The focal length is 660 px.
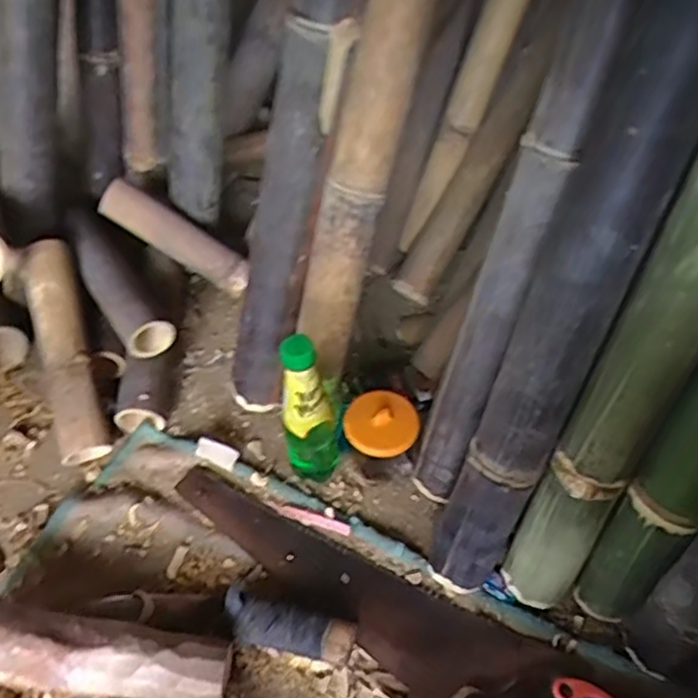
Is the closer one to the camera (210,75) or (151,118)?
(210,75)

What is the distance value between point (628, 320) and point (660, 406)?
0.071 meters

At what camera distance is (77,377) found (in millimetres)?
740

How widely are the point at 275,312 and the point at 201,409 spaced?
0.179 metres

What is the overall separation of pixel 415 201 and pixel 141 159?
387mm

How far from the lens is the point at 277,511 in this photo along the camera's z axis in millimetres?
723

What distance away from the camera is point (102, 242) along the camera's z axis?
0.834 m

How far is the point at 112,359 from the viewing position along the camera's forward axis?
31.49 inches

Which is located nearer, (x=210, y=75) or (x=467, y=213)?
(x=210, y=75)

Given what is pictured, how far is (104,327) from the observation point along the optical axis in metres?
0.783

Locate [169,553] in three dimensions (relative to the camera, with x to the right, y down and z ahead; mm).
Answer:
(-187, 213, 685)

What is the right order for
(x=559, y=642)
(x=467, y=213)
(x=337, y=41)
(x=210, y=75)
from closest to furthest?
(x=337, y=41) < (x=559, y=642) < (x=210, y=75) < (x=467, y=213)

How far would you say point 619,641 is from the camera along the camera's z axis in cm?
62.7

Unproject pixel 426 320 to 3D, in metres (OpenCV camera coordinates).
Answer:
(0.103, -0.038, 0.876)

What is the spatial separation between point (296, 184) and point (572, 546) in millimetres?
431

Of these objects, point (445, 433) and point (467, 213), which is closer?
point (445, 433)

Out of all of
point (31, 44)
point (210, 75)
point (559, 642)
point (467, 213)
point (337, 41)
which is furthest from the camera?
point (467, 213)

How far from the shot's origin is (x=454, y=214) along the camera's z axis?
867mm

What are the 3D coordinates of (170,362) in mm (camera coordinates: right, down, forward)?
(-217, 17, 798)

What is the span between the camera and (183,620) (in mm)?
631

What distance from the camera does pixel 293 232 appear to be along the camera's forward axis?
669 millimetres

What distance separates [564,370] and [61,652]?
1.596 feet

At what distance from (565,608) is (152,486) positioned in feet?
1.516
